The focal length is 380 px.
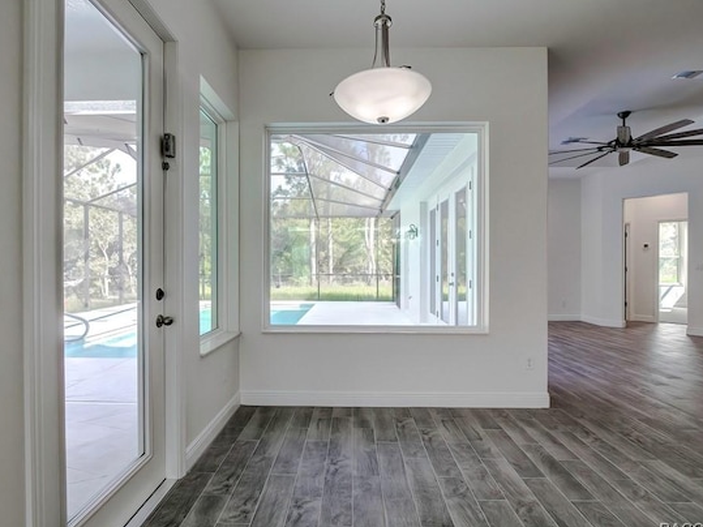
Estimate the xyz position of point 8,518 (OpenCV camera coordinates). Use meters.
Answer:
(-1.01, 0.75, 1.10)

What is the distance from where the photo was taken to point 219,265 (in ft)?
9.91

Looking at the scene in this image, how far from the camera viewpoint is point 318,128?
3280 millimetres

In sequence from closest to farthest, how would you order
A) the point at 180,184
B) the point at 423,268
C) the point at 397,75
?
the point at 397,75 → the point at 180,184 → the point at 423,268

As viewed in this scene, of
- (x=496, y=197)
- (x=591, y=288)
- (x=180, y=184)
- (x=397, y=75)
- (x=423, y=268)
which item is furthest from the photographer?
(x=591, y=288)

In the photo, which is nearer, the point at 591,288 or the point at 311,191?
the point at 311,191

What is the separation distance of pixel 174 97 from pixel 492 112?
2.40m

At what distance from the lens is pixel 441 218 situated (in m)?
3.88

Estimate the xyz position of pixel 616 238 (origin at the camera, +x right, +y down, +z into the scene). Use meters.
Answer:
(5.03, -0.48, 7.50)

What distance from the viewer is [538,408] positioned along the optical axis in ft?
10.4

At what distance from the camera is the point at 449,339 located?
3198 millimetres

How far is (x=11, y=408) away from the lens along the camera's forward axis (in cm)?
110

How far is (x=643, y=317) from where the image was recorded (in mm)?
8403

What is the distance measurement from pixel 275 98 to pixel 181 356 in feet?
7.22

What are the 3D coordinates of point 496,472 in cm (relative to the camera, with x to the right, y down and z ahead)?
(82, 118, 219)

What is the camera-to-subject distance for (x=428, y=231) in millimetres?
3804

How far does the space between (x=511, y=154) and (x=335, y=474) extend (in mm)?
2684

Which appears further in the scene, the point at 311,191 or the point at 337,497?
the point at 311,191

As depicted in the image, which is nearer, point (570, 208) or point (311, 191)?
point (311, 191)

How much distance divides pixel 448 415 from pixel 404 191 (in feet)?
6.70

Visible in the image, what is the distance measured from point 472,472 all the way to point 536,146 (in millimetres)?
2472

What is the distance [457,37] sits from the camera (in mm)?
3013

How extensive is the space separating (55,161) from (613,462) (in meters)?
3.17
